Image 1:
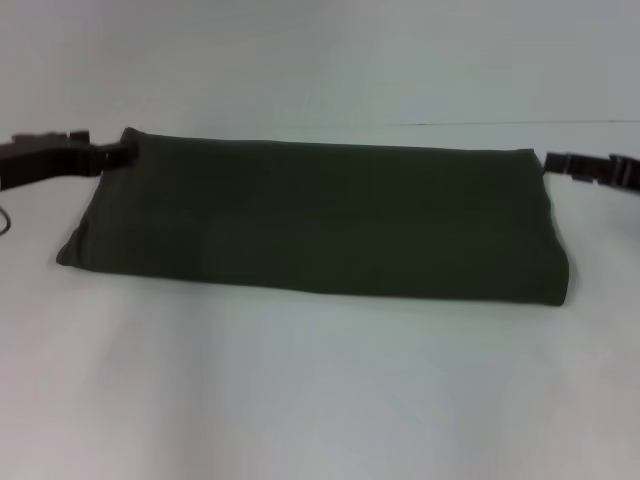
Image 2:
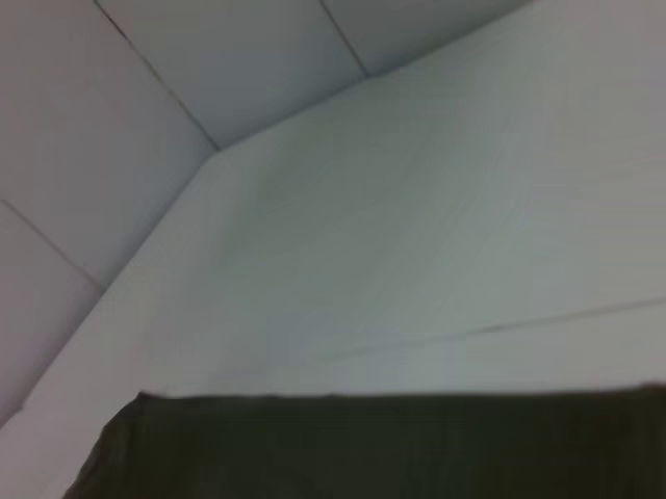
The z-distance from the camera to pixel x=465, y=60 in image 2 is 82.4 centimeters.
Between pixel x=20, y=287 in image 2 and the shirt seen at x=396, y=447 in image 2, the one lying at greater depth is pixel x=20, y=287 in image 2.
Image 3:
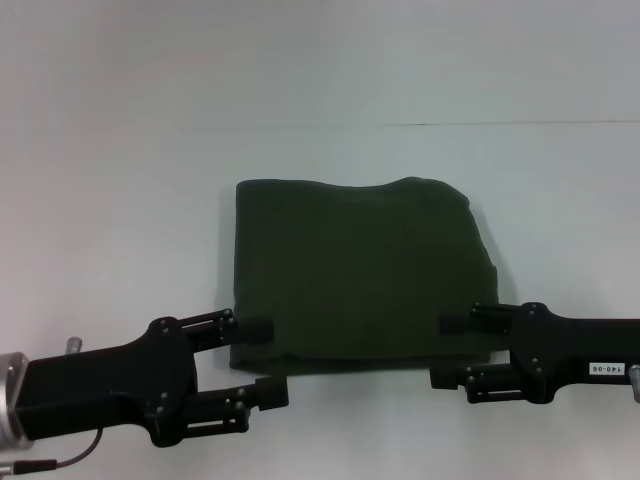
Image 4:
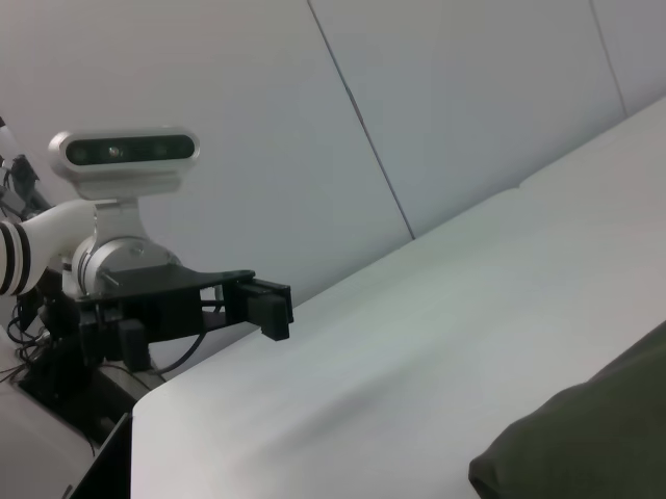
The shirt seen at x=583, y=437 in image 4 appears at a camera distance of 39.3 centimeters.
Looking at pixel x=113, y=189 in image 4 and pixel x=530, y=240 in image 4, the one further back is pixel x=530, y=240 in image 4.
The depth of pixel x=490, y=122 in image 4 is 91.2 centimeters.
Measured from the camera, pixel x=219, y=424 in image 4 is 65.1 centimeters away.
